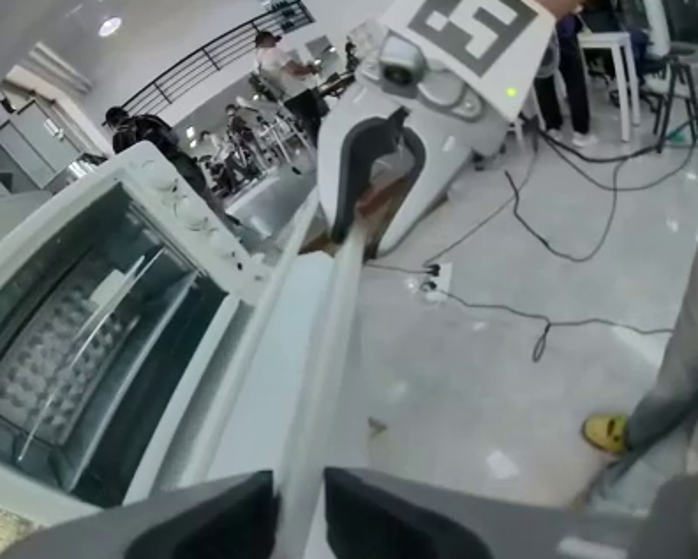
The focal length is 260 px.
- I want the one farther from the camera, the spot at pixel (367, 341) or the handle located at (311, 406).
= spot at pixel (367, 341)
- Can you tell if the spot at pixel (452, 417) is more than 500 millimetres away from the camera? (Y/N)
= Y.
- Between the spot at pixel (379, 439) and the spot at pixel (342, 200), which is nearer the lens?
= spot at pixel (342, 200)
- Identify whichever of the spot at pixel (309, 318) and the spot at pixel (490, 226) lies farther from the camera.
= spot at pixel (490, 226)
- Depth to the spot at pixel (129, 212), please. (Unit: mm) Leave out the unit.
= 266
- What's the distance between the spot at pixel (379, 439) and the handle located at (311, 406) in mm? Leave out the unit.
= 813
